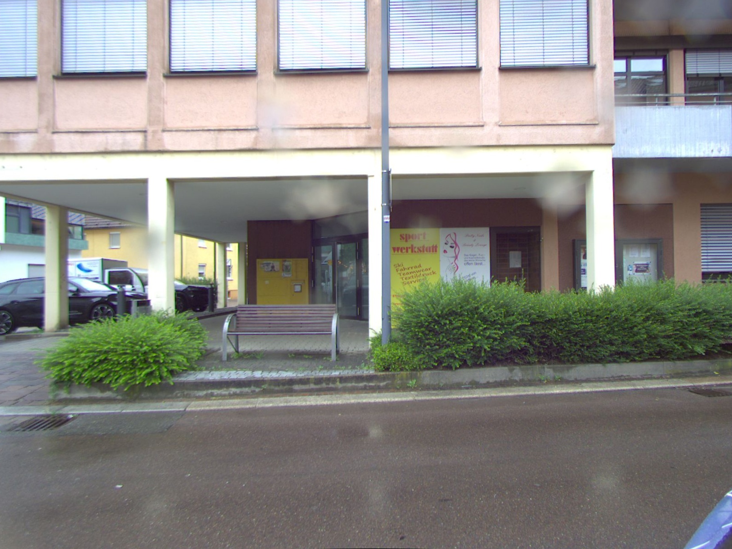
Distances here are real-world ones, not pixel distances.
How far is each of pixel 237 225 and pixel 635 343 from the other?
12995 millimetres

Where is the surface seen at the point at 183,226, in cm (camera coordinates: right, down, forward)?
(-647, -165, 1625)

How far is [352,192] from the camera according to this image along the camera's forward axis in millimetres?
10199

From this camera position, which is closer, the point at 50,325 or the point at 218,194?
the point at 218,194

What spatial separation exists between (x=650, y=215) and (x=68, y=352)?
11590 mm

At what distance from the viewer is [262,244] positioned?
14146mm

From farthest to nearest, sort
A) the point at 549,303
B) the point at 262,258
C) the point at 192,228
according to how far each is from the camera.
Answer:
the point at 192,228 → the point at 262,258 → the point at 549,303

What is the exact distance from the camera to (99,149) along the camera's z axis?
8.28 meters

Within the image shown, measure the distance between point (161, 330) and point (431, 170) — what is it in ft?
16.4

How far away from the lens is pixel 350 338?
898 cm

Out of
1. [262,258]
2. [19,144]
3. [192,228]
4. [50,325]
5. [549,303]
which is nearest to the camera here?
[549,303]

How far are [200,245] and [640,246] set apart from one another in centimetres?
3587

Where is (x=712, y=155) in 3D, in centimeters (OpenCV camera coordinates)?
(721, -237, 926)

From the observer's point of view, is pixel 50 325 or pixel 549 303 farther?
pixel 50 325

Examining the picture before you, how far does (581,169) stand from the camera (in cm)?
802

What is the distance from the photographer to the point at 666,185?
10.4 meters

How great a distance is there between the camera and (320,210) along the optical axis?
12852 millimetres

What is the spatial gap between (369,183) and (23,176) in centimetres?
628

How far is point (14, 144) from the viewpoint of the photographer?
27.2 feet

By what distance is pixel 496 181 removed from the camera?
30.0 feet

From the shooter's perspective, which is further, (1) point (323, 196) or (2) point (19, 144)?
(1) point (323, 196)

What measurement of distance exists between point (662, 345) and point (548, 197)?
15.2ft

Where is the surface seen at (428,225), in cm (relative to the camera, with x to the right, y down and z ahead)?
(150, -113, 1076)
